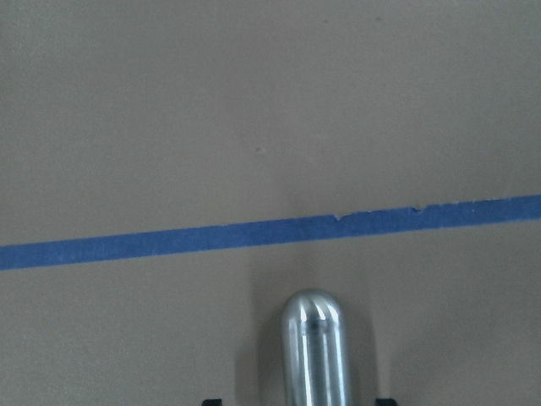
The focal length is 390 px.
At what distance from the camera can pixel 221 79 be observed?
16.1 centimetres

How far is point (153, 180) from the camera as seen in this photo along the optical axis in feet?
0.53

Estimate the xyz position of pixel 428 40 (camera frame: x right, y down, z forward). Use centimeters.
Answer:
(6.3, -6.7, 15.9)

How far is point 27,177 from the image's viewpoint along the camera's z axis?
163 mm

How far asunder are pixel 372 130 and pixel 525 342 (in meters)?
0.11

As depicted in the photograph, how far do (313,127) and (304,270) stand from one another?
0.06 m

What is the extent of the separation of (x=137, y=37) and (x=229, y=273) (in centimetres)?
10.4

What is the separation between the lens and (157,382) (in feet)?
0.53

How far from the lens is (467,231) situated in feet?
0.52

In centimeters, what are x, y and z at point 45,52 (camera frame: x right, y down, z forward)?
(-9.3, -6.3, 16.2)

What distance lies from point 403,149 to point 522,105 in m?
0.05

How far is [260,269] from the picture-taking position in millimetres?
161

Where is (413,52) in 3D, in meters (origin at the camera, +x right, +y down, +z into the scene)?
(0.058, -0.062, 0.159)

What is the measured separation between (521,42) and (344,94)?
0.07 meters

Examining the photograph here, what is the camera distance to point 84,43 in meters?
0.16

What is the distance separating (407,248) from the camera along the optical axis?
15.9 cm

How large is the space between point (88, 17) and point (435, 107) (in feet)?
0.48

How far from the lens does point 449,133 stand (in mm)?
159
